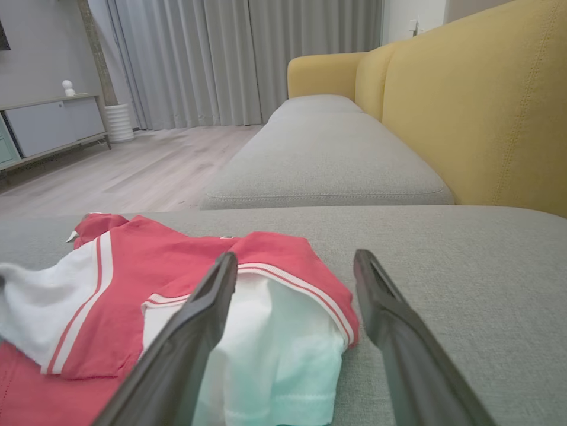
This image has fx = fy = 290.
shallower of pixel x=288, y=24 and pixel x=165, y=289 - Pixel x=165, y=289.
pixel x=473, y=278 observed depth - 26 cm.
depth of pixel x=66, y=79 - 271 cm.
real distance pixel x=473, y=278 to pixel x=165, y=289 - 26 cm.
